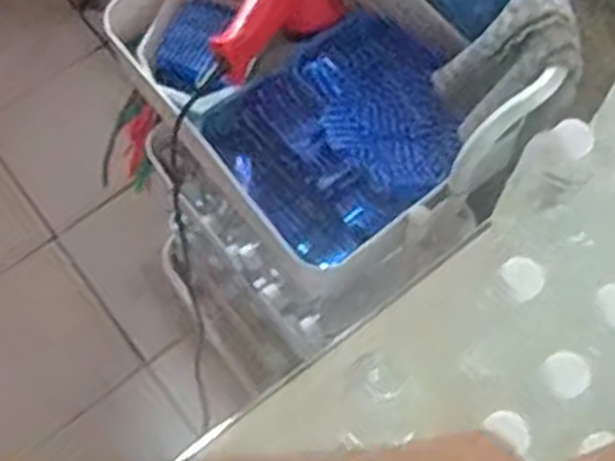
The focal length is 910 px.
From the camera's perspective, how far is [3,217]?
1.710 m

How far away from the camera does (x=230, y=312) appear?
1622mm

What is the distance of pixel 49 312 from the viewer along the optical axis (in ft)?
5.538

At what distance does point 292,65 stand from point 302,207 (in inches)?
6.30

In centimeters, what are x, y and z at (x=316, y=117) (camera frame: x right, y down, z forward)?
(0.9, -11.9, 94.5)

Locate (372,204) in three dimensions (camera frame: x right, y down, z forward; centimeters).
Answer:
(6.5, -2.7, 91.0)

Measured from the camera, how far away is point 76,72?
1.973 metres

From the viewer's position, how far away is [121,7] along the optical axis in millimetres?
991

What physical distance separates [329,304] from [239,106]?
0.292 m

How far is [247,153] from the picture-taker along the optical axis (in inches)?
37.91

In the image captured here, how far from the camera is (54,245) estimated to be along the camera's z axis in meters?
1.671

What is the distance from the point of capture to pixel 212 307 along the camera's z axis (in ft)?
5.306

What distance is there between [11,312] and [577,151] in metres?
1.267

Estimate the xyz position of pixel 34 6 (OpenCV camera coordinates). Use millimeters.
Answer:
(-581, -477, 1892)

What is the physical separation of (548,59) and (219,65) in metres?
0.329

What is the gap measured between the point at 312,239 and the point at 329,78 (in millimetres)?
179

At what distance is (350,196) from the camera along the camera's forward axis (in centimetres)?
92.3
